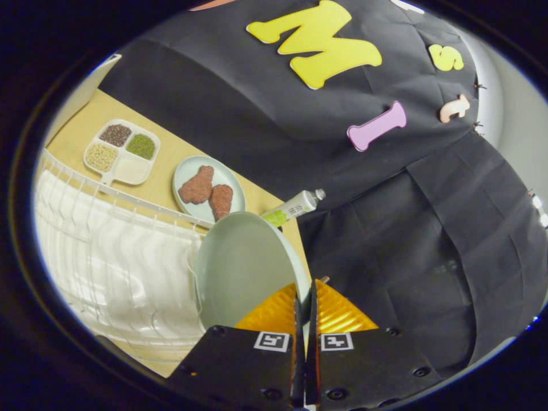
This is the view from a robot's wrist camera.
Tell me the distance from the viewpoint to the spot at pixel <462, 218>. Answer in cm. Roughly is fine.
roughly 51 cm
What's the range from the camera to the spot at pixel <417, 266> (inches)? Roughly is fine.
roughly 24 in
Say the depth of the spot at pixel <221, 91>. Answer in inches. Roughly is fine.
roughly 16 in
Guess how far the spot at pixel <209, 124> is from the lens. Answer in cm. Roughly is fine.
roughly 49 cm
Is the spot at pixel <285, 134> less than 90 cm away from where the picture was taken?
yes
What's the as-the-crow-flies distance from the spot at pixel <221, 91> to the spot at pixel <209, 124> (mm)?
roughly 128 mm
